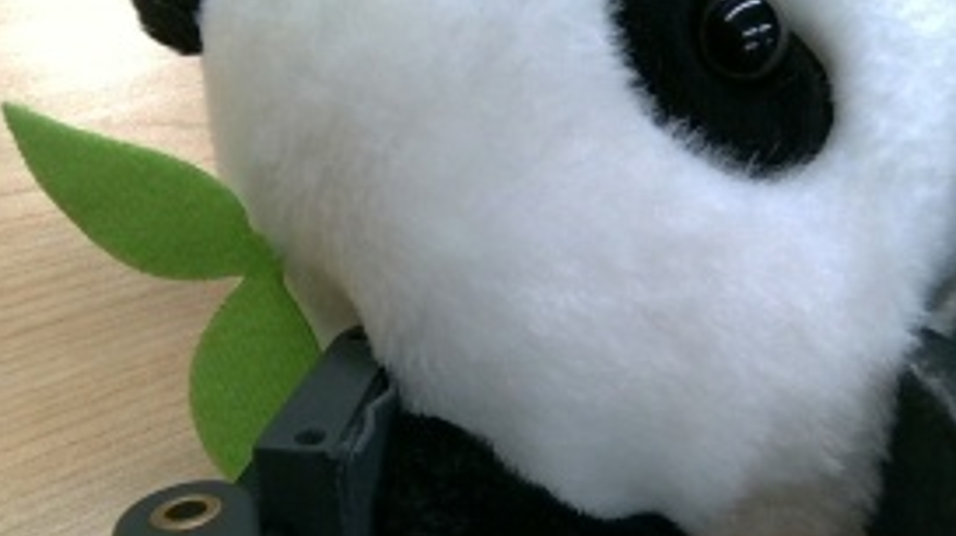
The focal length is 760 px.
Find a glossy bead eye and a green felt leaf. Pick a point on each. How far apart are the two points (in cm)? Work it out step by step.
Glossy bead eye: pixel (740, 29), depth ≈ 8.8 cm
Green felt leaf: pixel (257, 355), depth ≈ 10.7 cm
Difference across the image ≈ 7.4 cm
Depth difference = 10.7 - 8.8 = 1.9 cm
Straight-line distance = √(difference across the image² + depth difference²) = √(7.4² + 1.9²) = 7.6 cm
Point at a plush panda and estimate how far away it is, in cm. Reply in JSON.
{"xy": [642, 166], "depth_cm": 8.6}
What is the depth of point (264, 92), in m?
0.10
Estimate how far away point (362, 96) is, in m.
0.09
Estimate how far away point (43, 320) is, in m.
0.14
